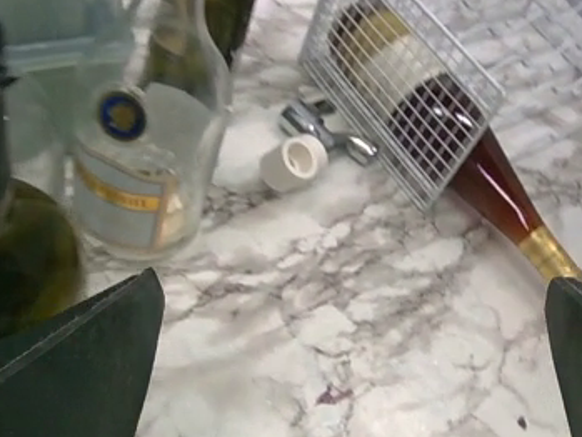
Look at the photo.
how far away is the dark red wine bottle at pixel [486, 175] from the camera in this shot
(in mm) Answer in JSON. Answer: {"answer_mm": 537}
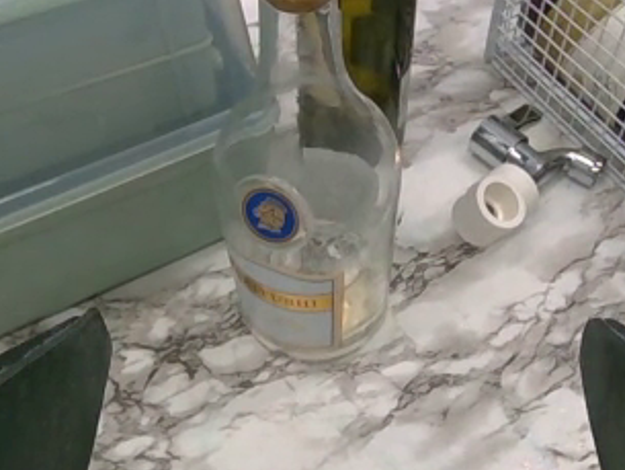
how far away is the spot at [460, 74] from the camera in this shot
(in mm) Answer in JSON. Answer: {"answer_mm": 594}
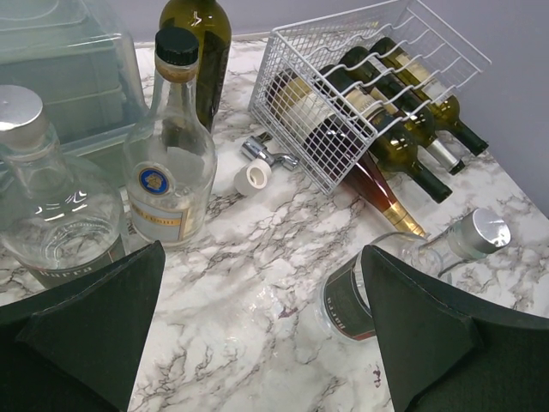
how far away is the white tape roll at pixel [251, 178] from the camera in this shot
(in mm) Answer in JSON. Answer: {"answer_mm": 459}
